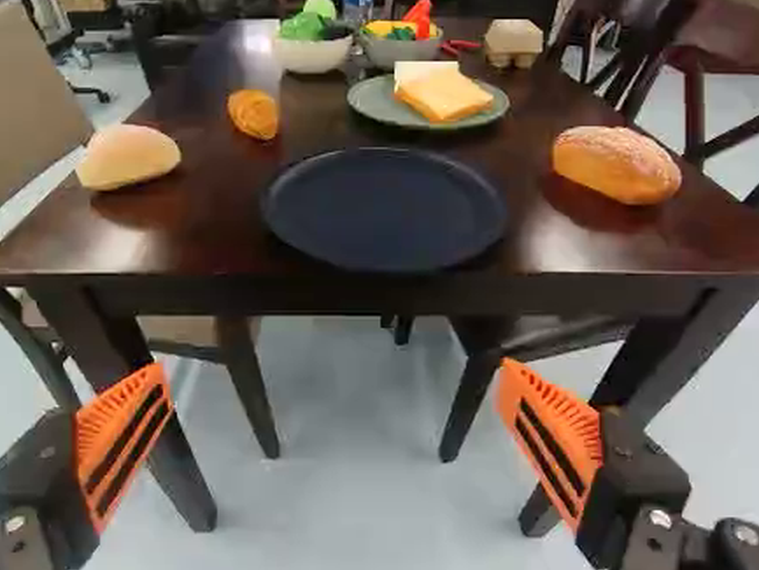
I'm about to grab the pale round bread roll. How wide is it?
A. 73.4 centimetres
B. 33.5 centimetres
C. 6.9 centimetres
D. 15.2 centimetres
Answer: C.
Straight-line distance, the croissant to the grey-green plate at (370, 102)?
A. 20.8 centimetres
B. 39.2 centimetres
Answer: A.
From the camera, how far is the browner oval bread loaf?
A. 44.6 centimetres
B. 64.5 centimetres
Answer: A.
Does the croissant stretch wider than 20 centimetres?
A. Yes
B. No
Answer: B.
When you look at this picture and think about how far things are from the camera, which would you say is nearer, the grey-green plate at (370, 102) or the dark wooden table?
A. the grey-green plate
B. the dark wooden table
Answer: B.
